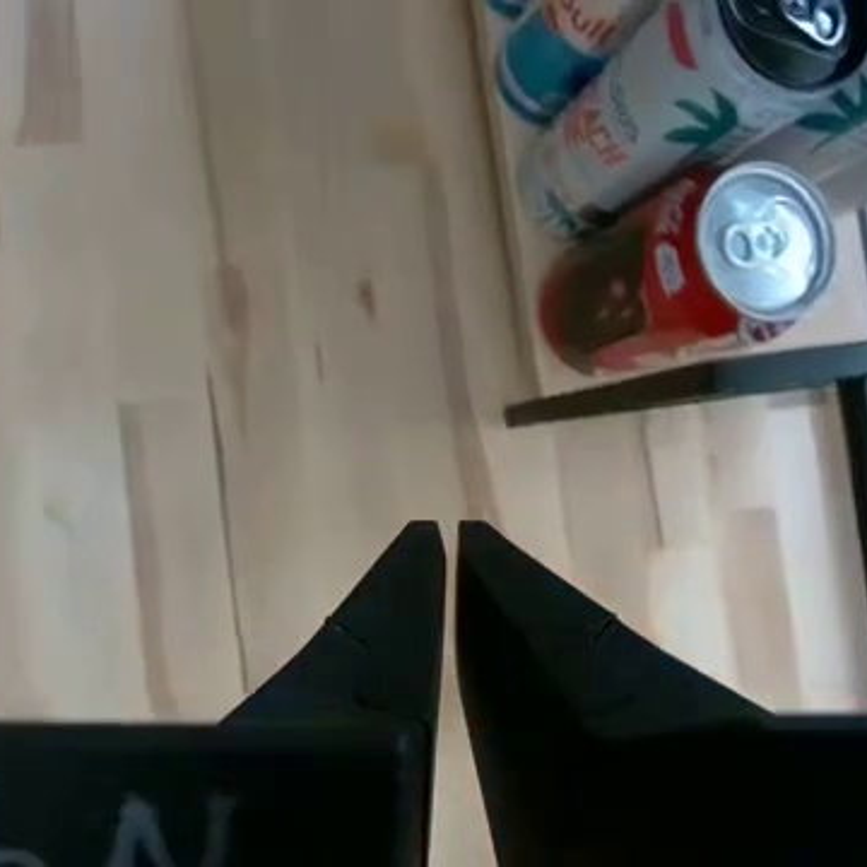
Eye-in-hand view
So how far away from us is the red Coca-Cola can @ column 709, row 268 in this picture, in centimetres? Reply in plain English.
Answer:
In this image, the depth of the red Coca-Cola can @ column 709, row 268 is roughly 25.5 centimetres.
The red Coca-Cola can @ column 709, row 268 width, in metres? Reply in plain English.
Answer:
The real width of the red Coca-Cola can @ column 709, row 268 is roughly 0.057 metres.
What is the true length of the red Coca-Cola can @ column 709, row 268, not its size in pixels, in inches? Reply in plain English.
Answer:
Physically, the red Coca-Cola can @ column 709, row 268 is about 4.9 inches in length.
